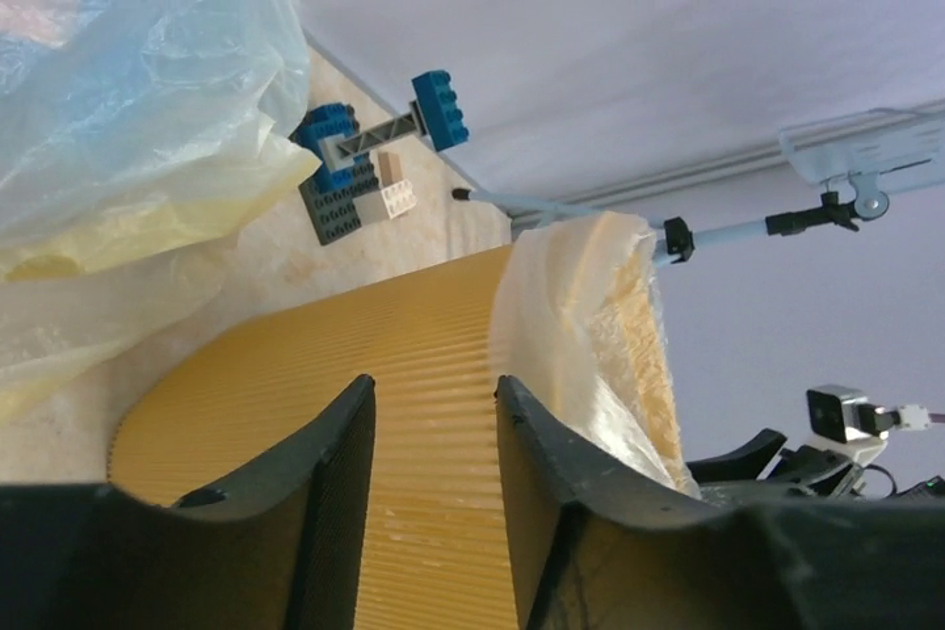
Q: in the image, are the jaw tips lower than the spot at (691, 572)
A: No
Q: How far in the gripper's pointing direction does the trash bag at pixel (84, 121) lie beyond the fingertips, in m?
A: Around 0.11 m
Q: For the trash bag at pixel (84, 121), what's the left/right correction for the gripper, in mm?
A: 134 mm left
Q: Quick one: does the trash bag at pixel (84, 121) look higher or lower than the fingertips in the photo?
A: Higher
